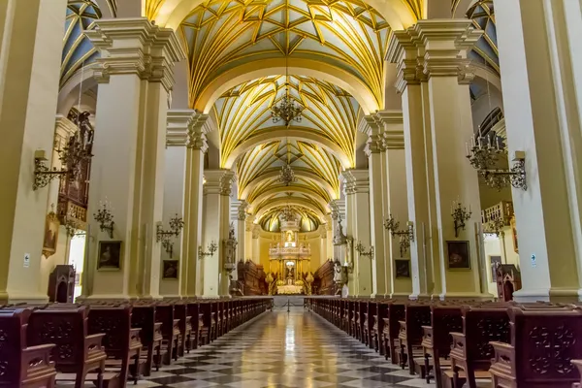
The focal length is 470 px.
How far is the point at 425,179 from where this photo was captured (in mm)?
9484

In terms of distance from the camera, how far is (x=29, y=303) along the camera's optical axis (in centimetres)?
479

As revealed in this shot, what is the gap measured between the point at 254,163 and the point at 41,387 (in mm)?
26410

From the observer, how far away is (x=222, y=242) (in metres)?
20.0

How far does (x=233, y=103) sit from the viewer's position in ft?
67.1

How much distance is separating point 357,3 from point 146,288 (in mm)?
9380

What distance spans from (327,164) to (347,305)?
17.6m

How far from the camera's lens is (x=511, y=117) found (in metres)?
5.63

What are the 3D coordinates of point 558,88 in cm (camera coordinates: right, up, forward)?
(286, 113, 506)

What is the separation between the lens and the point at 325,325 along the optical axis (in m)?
14.7

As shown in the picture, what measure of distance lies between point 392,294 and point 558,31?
26.6ft

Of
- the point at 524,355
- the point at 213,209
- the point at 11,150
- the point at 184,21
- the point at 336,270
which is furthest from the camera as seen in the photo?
the point at 336,270

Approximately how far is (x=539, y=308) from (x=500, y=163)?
59.1ft

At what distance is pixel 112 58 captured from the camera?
9.48m

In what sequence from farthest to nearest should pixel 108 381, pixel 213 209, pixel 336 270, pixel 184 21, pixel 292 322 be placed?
pixel 336 270 > pixel 213 209 > pixel 292 322 > pixel 184 21 > pixel 108 381

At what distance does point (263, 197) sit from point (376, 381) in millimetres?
30810

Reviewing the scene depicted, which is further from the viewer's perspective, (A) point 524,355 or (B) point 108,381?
(B) point 108,381

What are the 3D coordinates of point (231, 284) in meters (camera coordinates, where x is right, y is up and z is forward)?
(-3.17, -4.82, 25.17)

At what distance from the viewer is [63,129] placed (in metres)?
15.7

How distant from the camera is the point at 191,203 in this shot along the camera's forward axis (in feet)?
46.4

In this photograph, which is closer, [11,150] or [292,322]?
[11,150]

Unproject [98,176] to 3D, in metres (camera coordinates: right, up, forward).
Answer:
(-3.65, 0.34, 8.98)
